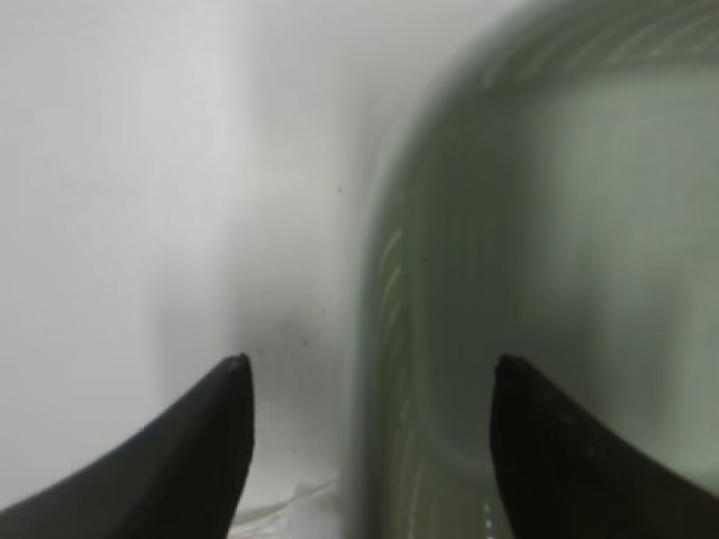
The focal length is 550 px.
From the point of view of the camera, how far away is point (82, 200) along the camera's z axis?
0.147 meters

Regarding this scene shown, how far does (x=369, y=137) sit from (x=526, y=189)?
0.146 feet

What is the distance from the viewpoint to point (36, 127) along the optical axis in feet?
0.464

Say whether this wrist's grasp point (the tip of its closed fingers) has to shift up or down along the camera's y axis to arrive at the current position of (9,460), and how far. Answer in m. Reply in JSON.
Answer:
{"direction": "down", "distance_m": 0.029}

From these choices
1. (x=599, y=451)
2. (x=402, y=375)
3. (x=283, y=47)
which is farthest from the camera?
(x=402, y=375)

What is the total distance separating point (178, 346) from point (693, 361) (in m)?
0.148

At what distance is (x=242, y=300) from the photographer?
0.510 feet

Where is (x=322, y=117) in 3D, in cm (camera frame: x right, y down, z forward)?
(-1.0, -3.6, 14.3)

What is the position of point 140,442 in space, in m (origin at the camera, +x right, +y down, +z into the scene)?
(-0.033, 0.028, 0.083)

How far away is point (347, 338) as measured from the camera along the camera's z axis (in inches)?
6.26

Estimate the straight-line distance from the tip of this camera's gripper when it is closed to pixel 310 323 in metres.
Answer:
0.043

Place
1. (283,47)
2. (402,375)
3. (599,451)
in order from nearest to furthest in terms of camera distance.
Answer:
(599,451), (283,47), (402,375)

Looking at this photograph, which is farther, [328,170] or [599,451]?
[328,170]

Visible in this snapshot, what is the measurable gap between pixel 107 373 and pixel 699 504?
0.147 m

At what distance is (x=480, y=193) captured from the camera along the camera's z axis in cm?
14.8

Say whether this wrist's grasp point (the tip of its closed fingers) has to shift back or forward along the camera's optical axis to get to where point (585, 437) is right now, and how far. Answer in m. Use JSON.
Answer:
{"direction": "back", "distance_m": 0.035}

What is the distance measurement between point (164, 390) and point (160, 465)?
0.295 feet

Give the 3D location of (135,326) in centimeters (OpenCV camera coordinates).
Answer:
(-6.4, 2.0, 15.6)

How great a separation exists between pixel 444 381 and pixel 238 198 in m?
0.078

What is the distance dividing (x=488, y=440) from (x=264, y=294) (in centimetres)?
8.0

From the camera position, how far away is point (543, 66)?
14.1cm

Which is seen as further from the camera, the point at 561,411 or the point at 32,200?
the point at 32,200

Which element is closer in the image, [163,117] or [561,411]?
[561,411]

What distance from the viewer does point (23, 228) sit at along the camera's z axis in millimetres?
148

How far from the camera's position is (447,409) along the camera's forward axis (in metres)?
0.162

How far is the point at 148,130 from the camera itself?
0.143 m

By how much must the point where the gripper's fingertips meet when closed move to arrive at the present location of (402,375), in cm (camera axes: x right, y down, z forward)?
(0.9, 0.3, 3.9)
